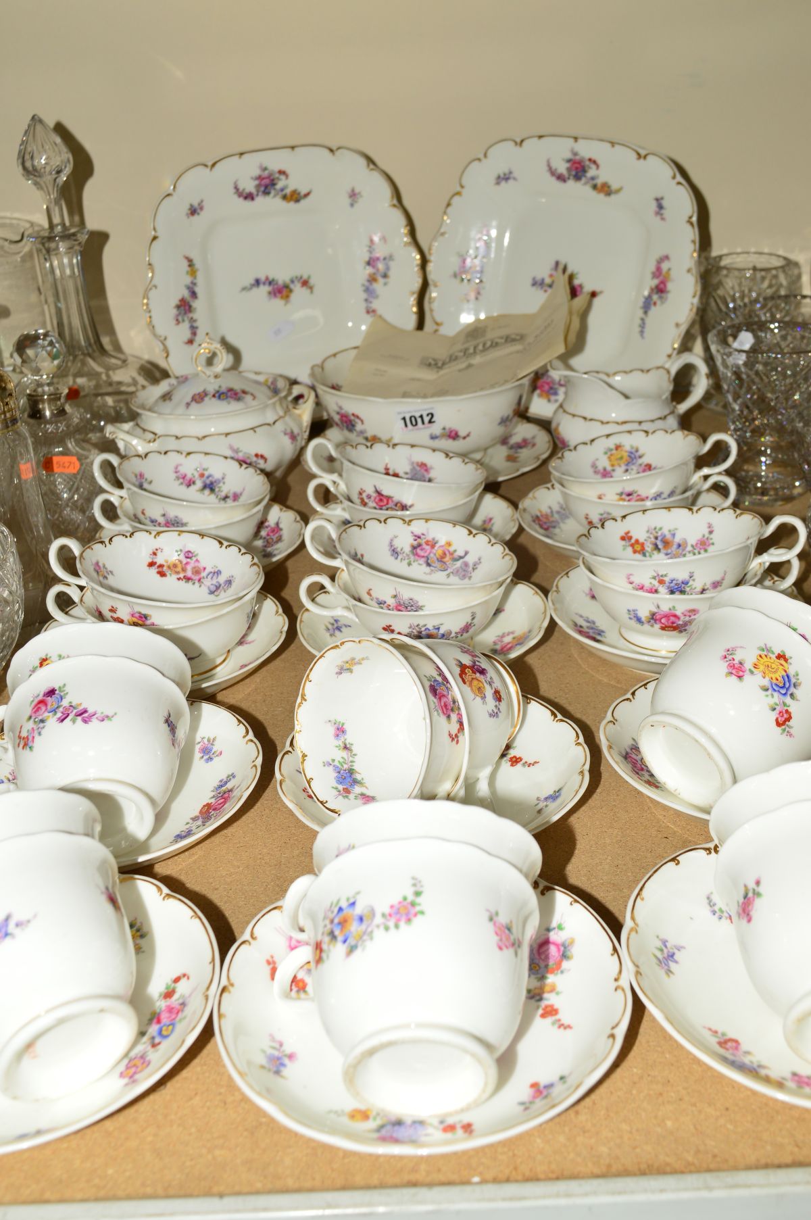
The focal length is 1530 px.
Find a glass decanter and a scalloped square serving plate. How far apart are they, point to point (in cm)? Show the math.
Glass decanter: at (71, 293), depth ≈ 103.2 cm
Scalloped square serving plate: at (278, 259), depth ≈ 110.5 cm
Gap across the image ≈ 13.9 cm
Depth gap = 110.5 − 103.2 = 7.3 cm
Straight-line distance = √(gap across the image² + depth gap²) = √(13.9² + 7.3²) = 15.7 cm
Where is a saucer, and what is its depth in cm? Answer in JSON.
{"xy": [526, 1069], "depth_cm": 55.3}
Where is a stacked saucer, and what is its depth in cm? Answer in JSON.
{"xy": [420, 987], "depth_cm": 51.9}
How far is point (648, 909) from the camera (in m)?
0.608
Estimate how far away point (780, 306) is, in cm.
107.8
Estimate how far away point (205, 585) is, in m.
0.812
